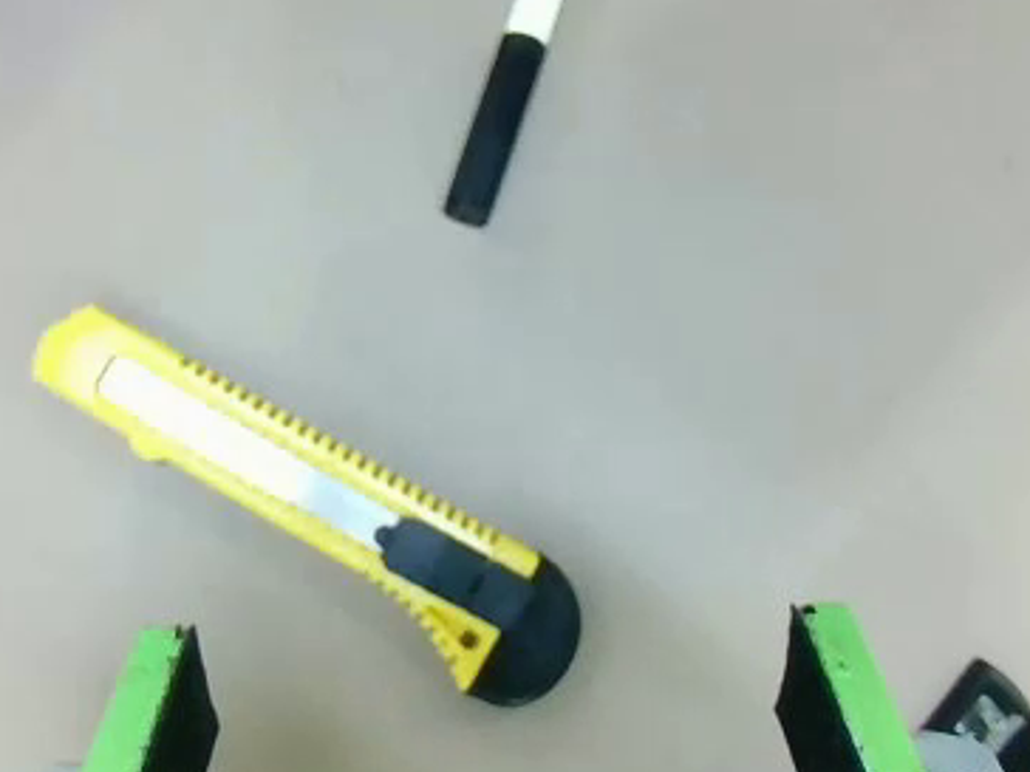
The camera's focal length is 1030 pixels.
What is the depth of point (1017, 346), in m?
0.271
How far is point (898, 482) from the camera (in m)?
0.262
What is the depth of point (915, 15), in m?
0.279
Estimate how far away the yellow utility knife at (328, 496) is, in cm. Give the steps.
Real span: about 14.5 cm
Opposite edges: (76, 312), (565, 669)
Span in the image = sqrt((565 - 76)^2 + (669 - 312)^2) = 605 px
Depth = focal length * real span / span in the image = 1030 * 14.5 / 605 = 24.7 cm
